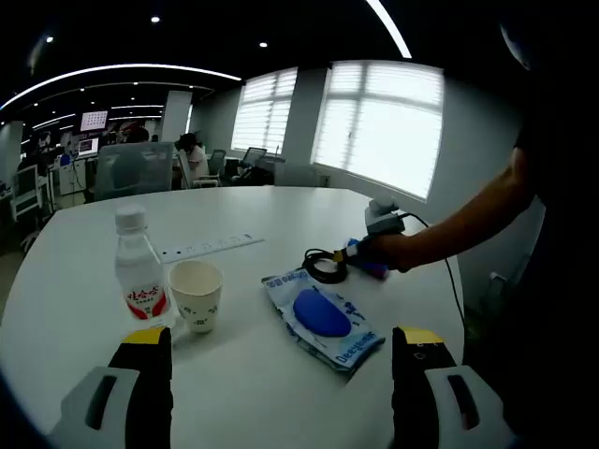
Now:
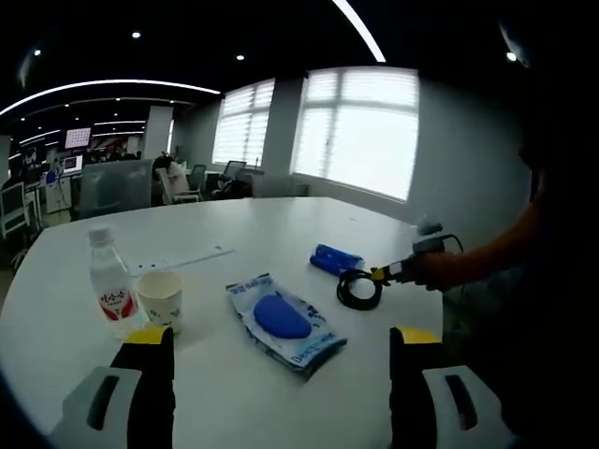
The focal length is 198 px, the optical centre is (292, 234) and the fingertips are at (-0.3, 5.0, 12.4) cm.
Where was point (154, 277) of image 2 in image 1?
[189, 269]
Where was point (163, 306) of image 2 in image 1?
[201, 303]
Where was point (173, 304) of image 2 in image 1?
[213, 301]
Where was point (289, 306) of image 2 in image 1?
[328, 302]
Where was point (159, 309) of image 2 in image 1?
[195, 305]
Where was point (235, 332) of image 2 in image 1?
[274, 328]
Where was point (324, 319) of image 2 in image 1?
[362, 317]
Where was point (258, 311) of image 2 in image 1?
[298, 307]
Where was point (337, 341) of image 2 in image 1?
[377, 340]
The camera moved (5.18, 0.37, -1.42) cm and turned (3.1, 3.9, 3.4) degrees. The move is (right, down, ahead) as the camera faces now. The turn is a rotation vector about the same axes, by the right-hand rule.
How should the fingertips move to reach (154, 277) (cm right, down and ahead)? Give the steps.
In image 1: (189, 269)
Lens distortion: too large to triangulate
Estimated depth ≈ 24.1 cm
Right of the camera ≈ -20.7 cm
Down from the camera ≈ 6.4 cm
Offset = (right, down, depth) − fingertips = (-20.7, 6.4, 24.1) − (-0.3, 5.0, 12.4) = (-20.4, 1.4, 11.7) cm
Between the fingers? no
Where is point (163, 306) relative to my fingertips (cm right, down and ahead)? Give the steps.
In image 1: (201, 303)
Lens distortion: too large to triangulate
Estimated depth ≈ 20.2 cm
Right of the camera ≈ -16.5 cm
Down from the camera ≈ 9.2 cm
Offset = (right, down, depth) − fingertips = (-16.5, 9.2, 20.2) − (-0.3, 5.0, 12.4) = (-16.2, 4.2, 7.8) cm
Between the fingers? no
